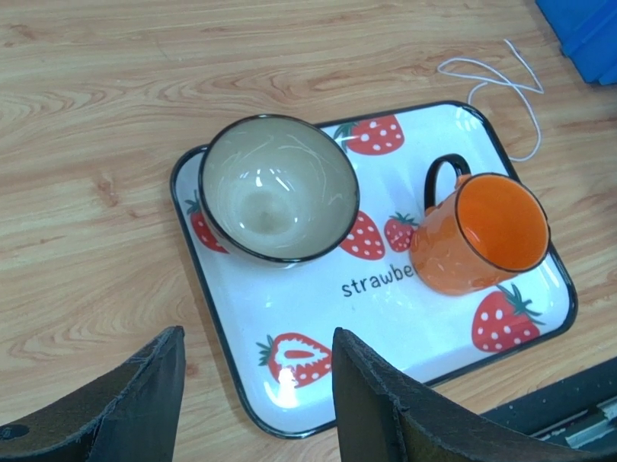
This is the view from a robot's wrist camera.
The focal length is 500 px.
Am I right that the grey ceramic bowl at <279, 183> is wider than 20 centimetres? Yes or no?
no
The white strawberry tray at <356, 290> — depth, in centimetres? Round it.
45 centimetres
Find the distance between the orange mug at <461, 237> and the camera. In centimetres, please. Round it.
39 centimetres
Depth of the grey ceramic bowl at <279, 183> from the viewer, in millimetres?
443 millimetres
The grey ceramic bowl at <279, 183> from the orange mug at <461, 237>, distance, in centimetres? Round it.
16 centimetres
